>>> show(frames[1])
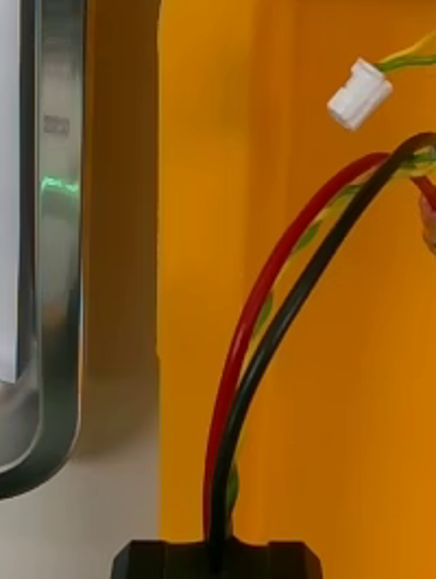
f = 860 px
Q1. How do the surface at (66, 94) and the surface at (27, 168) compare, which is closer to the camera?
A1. The surface at (66, 94).

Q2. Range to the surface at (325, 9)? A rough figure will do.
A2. 20 cm.

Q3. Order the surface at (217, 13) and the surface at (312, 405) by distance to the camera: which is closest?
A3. The surface at (217, 13).

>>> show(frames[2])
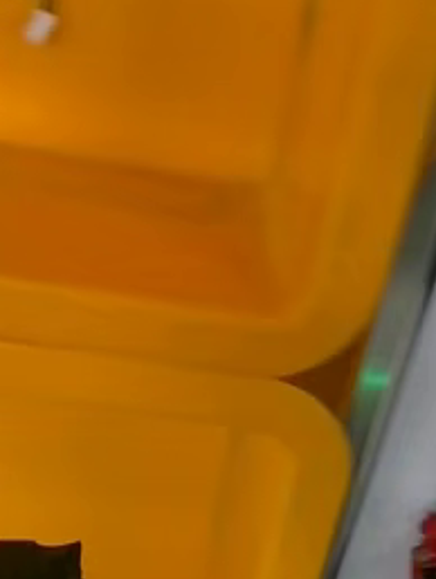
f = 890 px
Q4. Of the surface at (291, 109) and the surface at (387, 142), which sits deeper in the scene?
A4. The surface at (291, 109).

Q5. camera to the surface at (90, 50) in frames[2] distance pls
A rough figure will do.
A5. 24 cm.

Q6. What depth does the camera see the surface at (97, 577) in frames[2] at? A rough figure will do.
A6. 33 cm.

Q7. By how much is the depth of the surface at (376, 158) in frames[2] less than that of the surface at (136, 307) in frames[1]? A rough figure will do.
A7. 7 cm.

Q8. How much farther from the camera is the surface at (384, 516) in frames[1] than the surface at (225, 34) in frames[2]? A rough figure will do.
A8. 4 cm.

